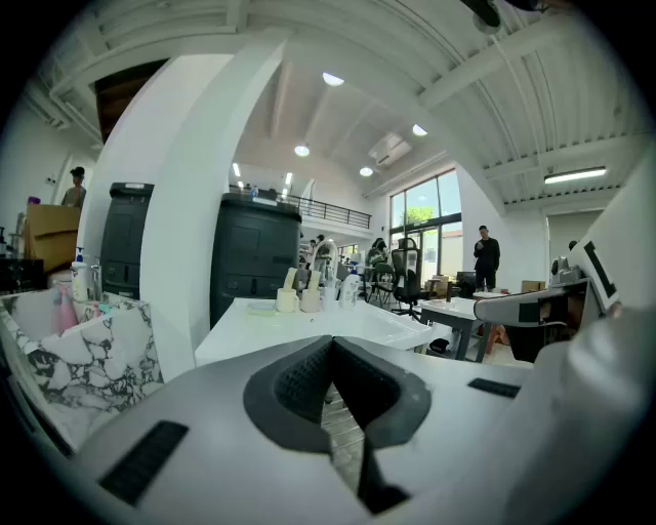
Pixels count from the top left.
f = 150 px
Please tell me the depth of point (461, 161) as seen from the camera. Estimated at 70.9 inches.
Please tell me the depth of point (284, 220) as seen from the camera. Estimated at 34.4 inches.
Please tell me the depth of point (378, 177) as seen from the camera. Estimated at 245.7 inches.
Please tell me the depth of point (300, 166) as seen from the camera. Estimated at 217.3 inches.
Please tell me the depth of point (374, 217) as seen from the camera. Estimated at 289.3 inches.
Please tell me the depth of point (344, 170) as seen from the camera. Estimated at 250.7 inches.
